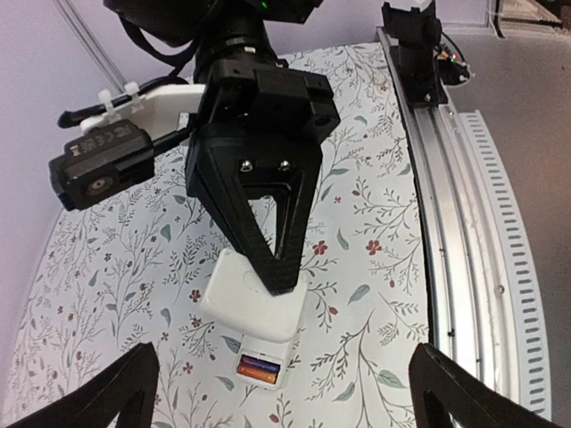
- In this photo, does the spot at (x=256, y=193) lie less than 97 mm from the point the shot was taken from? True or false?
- false
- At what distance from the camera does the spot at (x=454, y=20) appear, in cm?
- It's about 53.7 cm away.
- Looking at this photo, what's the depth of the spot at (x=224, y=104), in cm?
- Its depth is about 14.0 cm.
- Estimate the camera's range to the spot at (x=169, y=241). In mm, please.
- Looks like 428 mm.
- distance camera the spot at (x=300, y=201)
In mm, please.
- About 155 mm from the camera.
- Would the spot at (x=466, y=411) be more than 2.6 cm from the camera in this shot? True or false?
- true
